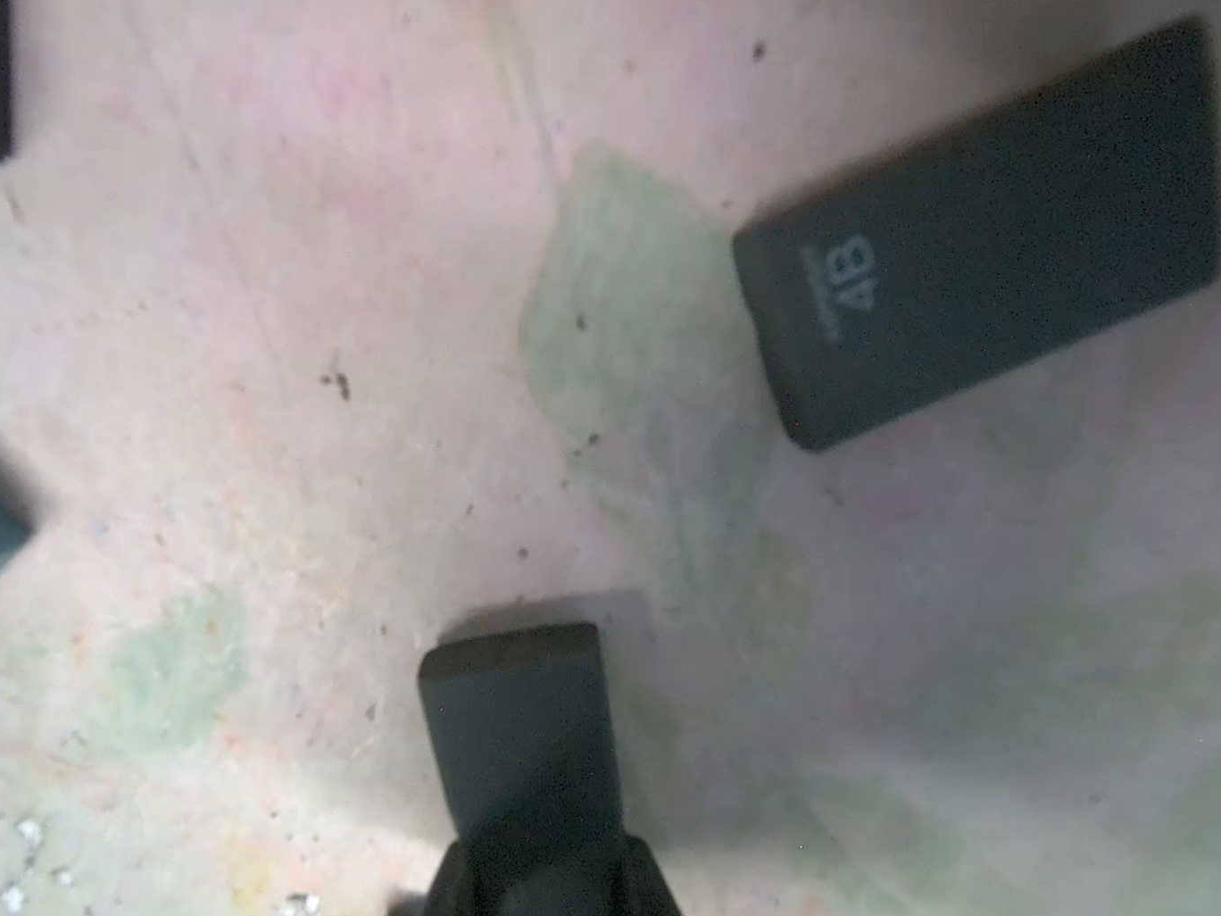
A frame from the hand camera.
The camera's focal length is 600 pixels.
Question: width of the black eraser @ (1033,227)? [inches] Roughly is fine. Reply in plain English.
Answer: For the black eraser @ (1033,227), the width is 1 inch.

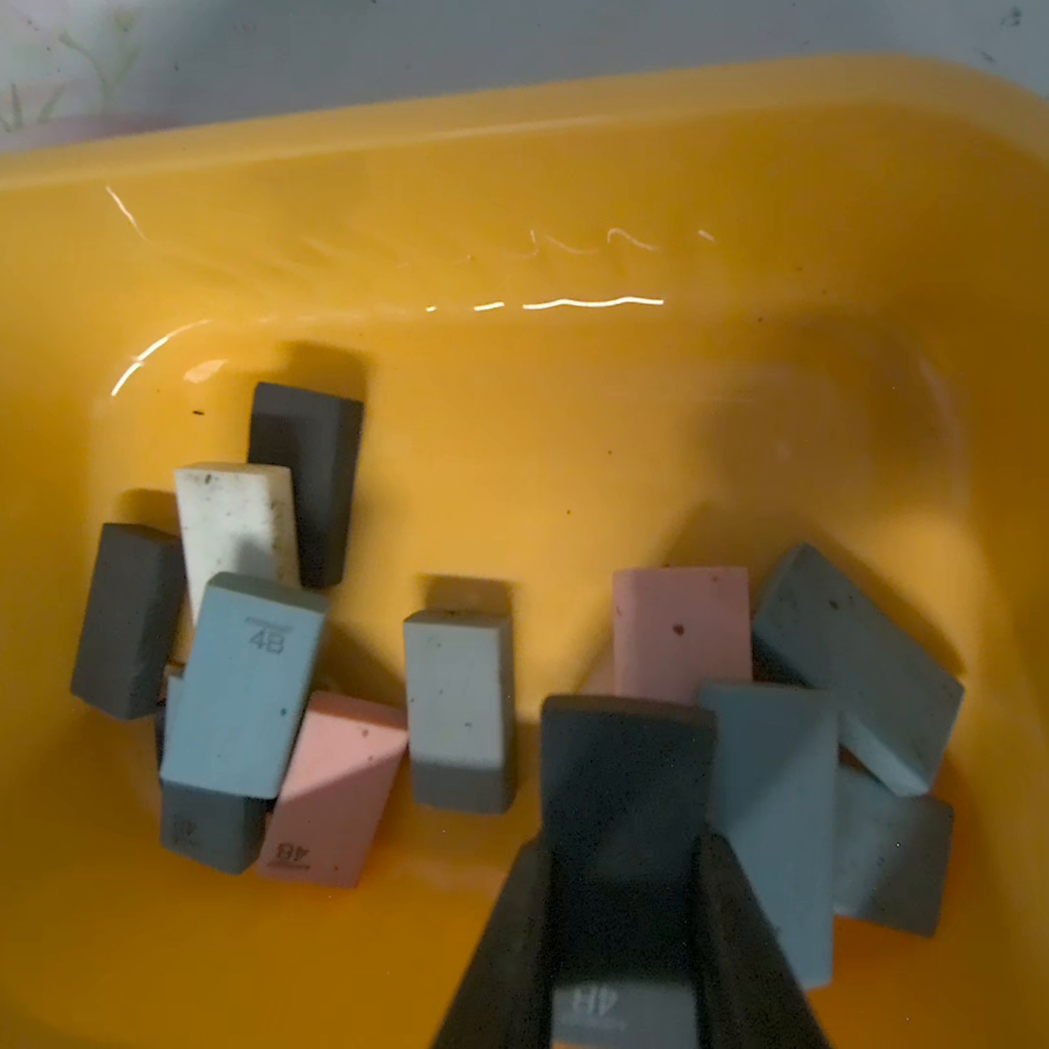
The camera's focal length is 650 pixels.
Question: width of the dark grey eraser @ (138,577)? [inches] Roughly is fine. Reply in plain English.
Answer: For the dark grey eraser @ (138,577), the width is 1 inch.

